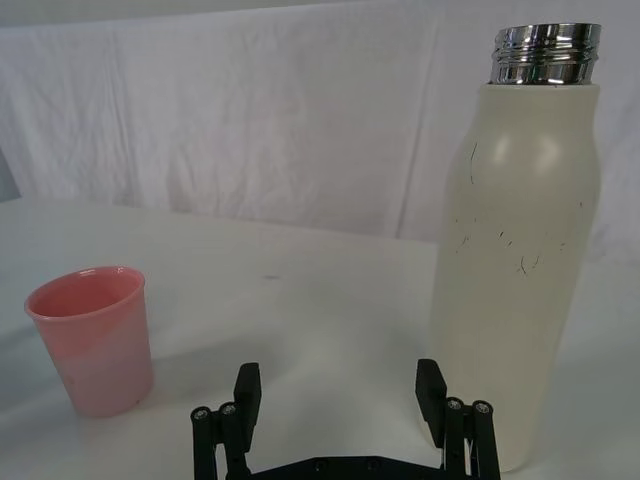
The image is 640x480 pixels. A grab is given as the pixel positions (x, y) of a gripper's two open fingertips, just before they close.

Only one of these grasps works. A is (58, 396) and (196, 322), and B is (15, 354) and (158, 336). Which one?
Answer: B

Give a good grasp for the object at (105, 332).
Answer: [[17, 352], [167, 307]]

